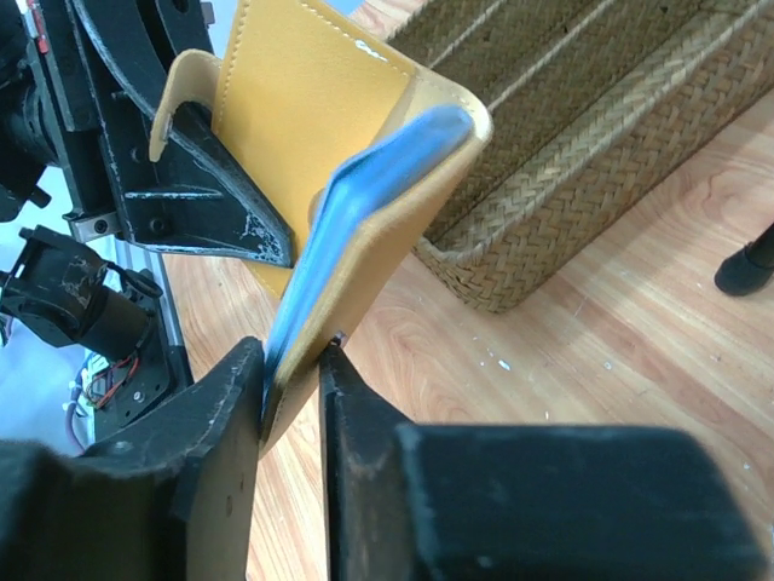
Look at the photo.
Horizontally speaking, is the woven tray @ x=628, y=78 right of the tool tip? yes
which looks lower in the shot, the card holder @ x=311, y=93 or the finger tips the finger tips
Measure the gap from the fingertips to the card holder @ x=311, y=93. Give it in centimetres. 7.7
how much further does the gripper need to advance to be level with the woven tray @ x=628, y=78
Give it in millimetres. 257
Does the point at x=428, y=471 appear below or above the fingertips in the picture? below
